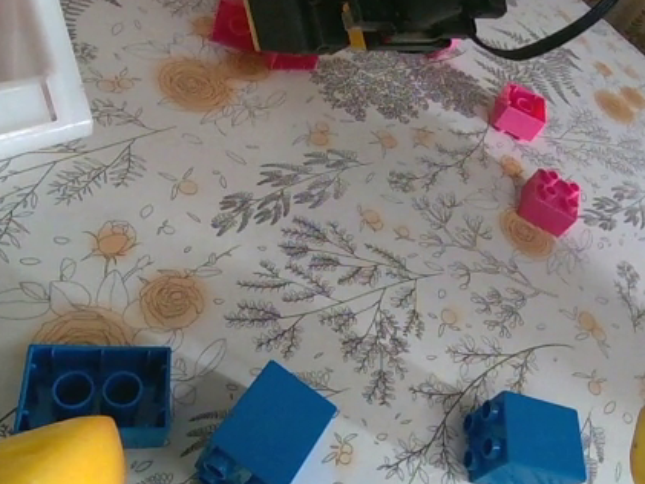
**Question:** If only the blue brick at pixel (x=120, y=383) can be moved, which way, left or right, should it go in the camera image to line up with the gripper?
**Answer:** right

**Question:** In the camera's view, which way, left or right, should the blue brick at pixel (x=120, y=383) be pushed to move it toward the gripper?
**Answer:** right

